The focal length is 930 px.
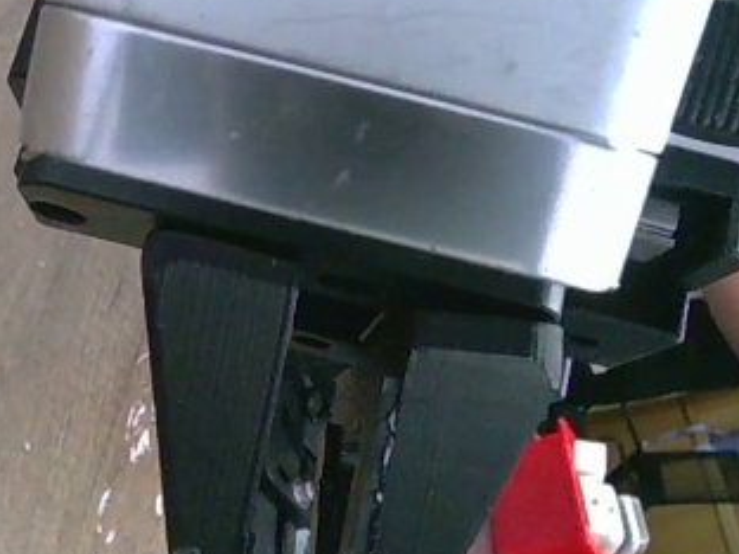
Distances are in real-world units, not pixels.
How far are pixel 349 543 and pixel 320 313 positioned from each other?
32mm

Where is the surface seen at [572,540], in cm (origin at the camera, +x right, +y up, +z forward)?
(15.8, -20.8, 75.3)

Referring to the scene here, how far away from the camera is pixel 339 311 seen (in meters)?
0.132

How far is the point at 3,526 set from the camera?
0.958 feet

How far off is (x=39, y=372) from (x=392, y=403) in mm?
250

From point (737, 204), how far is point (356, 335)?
5.5 cm

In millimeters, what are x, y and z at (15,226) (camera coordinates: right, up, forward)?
(-138, 20, 348)

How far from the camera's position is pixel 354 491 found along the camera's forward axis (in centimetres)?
12.1

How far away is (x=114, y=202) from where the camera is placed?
0.356 feet

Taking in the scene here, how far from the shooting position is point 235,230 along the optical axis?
0.109m

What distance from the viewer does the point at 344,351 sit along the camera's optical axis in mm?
140

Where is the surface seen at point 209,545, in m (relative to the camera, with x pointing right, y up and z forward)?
(-0.020, -0.034, 0.116)

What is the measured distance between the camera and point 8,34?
387 millimetres

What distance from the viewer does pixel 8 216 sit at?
0.347 meters

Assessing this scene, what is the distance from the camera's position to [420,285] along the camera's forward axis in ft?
0.383
